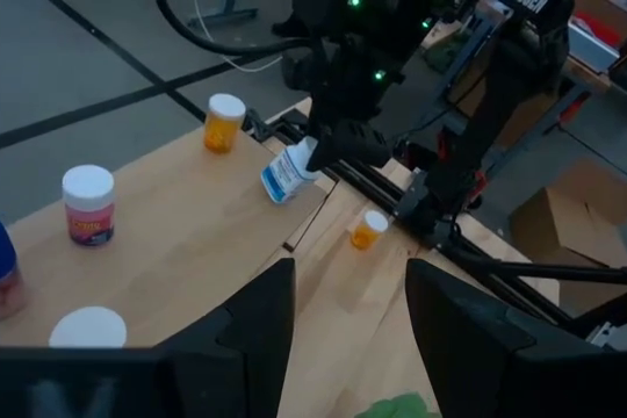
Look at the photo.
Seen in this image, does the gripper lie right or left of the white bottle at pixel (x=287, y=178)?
right
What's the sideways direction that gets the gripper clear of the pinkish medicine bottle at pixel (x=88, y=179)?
right
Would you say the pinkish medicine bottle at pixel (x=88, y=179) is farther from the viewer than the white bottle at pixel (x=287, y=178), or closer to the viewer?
closer
